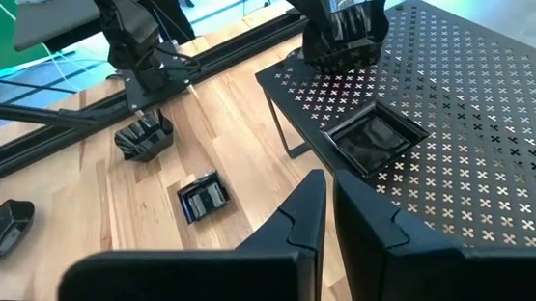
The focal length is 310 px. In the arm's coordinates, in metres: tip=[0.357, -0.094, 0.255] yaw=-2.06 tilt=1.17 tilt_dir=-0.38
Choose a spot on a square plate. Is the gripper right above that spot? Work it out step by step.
Square plate: pixel (376, 140)
Spot straight below the gripper: (364, 289)
Offset right in the image ≈ 0.025 m
Offset up in the image ≈ 0.108 m
Image right, in the arm's axes = (cos(yaw), sin(yaw)) = (cos(-2.06), sin(-2.06)) = (-0.470, -0.883)
Image up, in the arm's axes = (-sin(yaw), cos(yaw)) = (0.883, -0.470)
Move = offset right * image right + offset up * image up = 0.025 * (-0.470, -0.883) + 0.108 * (0.883, -0.470) = (0.084, -0.073) m
Goal = tip + move = (0.357, -0.094) + (0.084, -0.073) = (0.441, -0.167) m
Distance to move = sqrt(0.084^2 + (-0.073)^2) = 0.111 m
Lined up (within 0.02 m)? 0.111 >= 0.02, so no
